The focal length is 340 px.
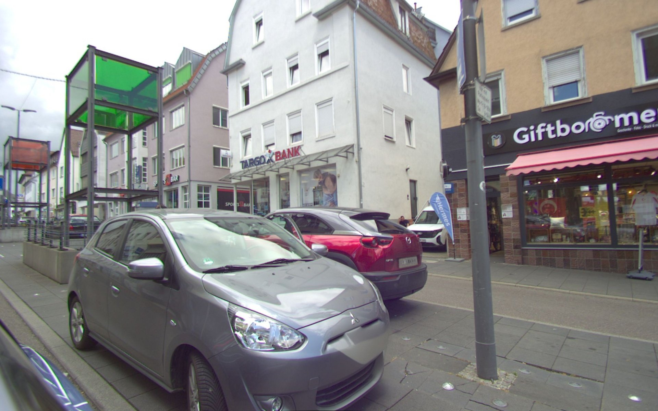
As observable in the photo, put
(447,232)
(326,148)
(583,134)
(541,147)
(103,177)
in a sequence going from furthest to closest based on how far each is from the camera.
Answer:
(103,177) > (326,148) > (447,232) > (541,147) > (583,134)

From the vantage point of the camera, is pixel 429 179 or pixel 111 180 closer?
pixel 429 179

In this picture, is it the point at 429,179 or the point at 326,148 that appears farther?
the point at 429,179

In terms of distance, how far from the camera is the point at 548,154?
954 centimetres

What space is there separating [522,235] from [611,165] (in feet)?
9.23

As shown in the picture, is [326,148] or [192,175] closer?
[326,148]

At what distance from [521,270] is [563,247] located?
1.42 meters

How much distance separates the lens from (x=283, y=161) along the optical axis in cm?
1748

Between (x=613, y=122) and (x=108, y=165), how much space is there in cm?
4032

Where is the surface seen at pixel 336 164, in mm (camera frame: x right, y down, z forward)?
(545, -1742, 15230)

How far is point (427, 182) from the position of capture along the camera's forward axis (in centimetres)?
1972

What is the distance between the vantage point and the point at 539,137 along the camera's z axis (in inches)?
401

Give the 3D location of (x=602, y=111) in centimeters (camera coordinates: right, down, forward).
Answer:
(741, -241, 909)

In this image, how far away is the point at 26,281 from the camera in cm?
749

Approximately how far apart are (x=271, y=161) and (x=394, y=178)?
6454mm

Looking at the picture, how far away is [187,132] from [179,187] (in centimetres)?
403

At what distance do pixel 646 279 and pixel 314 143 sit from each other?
1219 cm

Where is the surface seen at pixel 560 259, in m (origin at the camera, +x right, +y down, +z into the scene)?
(6.77, 1.52, 9.79)

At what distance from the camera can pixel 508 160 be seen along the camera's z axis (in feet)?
34.9

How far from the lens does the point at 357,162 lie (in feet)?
48.0

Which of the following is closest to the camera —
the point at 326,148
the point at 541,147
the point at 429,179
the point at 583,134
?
the point at 583,134

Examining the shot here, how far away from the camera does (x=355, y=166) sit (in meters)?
14.5

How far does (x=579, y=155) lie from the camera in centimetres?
861
